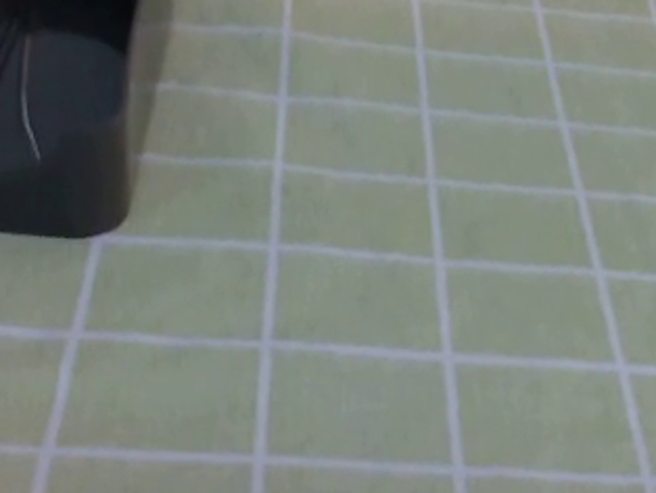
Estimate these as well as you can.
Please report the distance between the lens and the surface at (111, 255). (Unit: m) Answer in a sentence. The surface at (111, 255) is at a depth of 0.366 meters.
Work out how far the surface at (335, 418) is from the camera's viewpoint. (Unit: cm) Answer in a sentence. The camera sees the surface at (335, 418) at a depth of 32.8 centimeters.
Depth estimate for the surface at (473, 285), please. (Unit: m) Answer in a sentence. The range from the camera to the surface at (473, 285) is 0.373 meters.
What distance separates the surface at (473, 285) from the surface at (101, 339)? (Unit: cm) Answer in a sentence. The Euclidean distance from the surface at (473, 285) to the surface at (101, 339) measures 10.8 centimeters.
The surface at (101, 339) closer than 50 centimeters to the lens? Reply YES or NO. YES.
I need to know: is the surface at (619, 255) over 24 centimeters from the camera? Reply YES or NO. YES.
